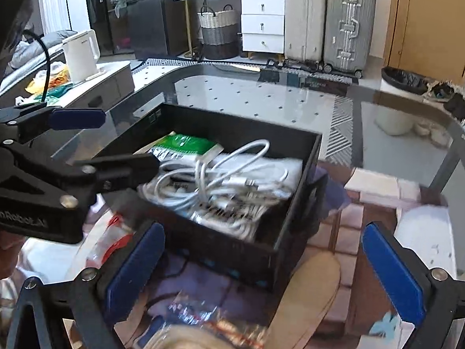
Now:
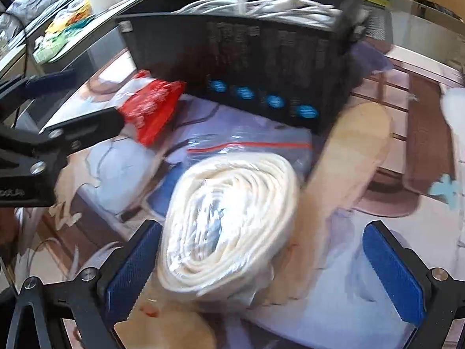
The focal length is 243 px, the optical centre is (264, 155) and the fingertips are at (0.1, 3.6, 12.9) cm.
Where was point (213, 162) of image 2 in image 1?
[178, 332]
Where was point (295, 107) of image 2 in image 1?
[250, 279]
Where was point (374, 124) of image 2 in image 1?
[323, 278]
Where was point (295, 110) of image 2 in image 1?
[251, 280]
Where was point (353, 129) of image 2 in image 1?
[304, 285]
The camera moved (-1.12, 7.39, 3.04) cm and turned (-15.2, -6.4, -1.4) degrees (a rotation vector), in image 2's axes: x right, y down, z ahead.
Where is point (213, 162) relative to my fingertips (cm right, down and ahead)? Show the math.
Match in image 1: (178, 332)
Lens distortion: too large to triangulate
Depth ≈ 12.4 cm
Right of the camera = (x − centre x) × depth ÷ focal length = (213 − 264) × 12.4 ÷ 243 = -2.6 cm
Down from the camera = (y − centre y) × depth ÷ focal length = (162 − 155) × 12.4 ÷ 243 = 0.4 cm
Offset = (right, down, depth) − fingertips = (-2.6, 0.4, 12.4) − (0.1, 3.6, 12.9) = (-2.7, -3.2, -0.5) cm
Is that point where the fingertips would close? no
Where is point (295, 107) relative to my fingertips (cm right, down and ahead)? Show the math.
Match in image 1: (250, 279)
Lens distortion: too large to triangulate
Depth ≈ 14.5 cm
Right of the camera = (x − centre x) × depth ÷ focal length = (295 − 264) × 14.5 ÷ 243 = 1.8 cm
Down from the camera = (y − centre y) × depth ÷ focal length = (107 − 155) × 14.5 ÷ 243 = -2.9 cm
Offset = (right, down, depth) − fingertips = (1.8, -2.9, 14.5) − (0.1, 3.6, 12.9) = (1.7, -6.5, 1.6) cm
Is that point where the fingertips would close? no
